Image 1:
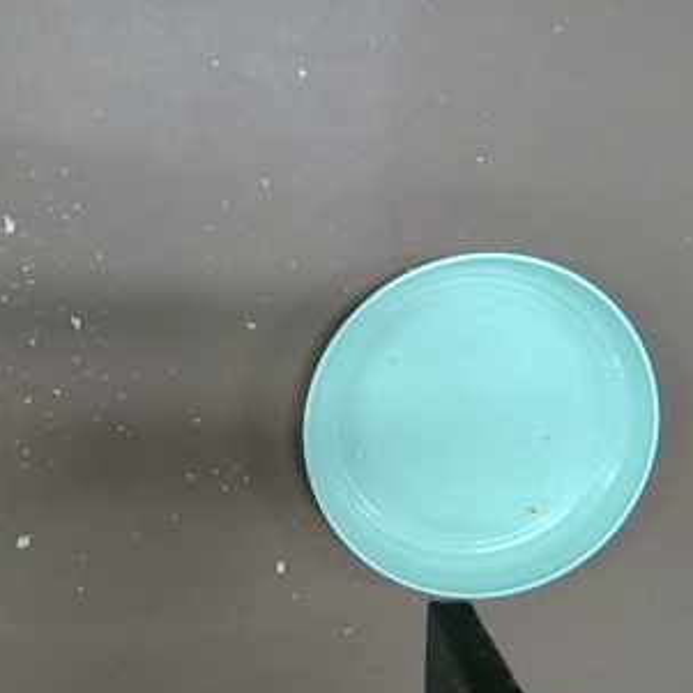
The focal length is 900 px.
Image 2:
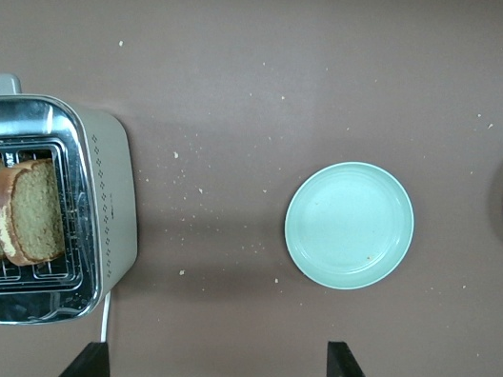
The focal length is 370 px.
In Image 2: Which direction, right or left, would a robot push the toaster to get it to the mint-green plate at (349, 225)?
right
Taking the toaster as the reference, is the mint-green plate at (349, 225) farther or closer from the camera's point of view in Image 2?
farther
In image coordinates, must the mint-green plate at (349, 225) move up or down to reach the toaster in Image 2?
up
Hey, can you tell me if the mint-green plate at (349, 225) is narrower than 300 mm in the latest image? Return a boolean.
true
